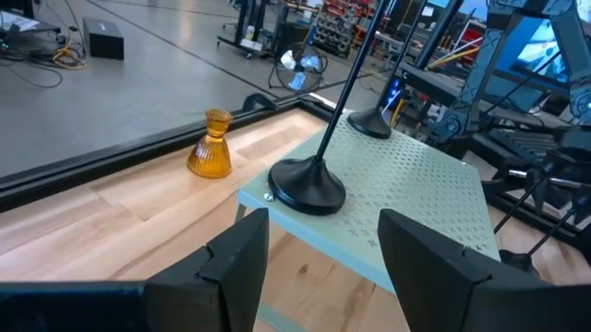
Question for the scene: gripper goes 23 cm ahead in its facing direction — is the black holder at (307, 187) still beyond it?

No.

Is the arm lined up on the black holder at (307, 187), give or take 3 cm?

No.

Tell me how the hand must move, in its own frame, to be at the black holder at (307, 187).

Left 0.3 cm, then down 4.7 cm, then forward 13.8 cm.

